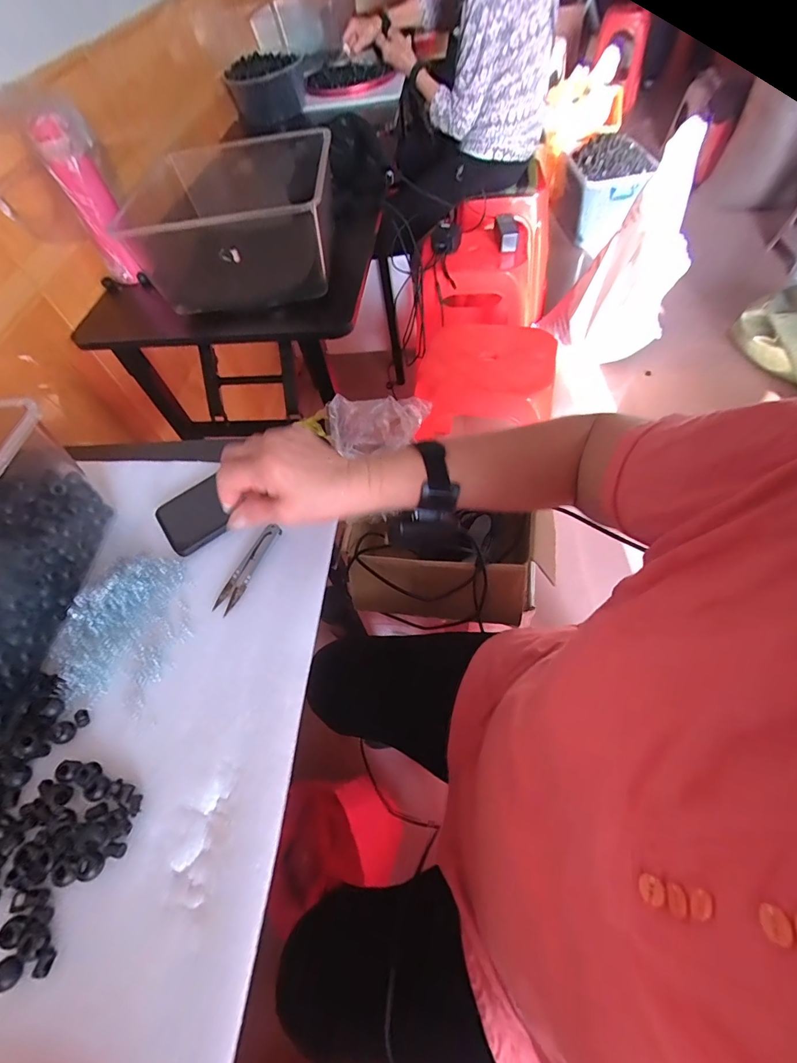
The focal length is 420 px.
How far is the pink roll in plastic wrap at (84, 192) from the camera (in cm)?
71.5
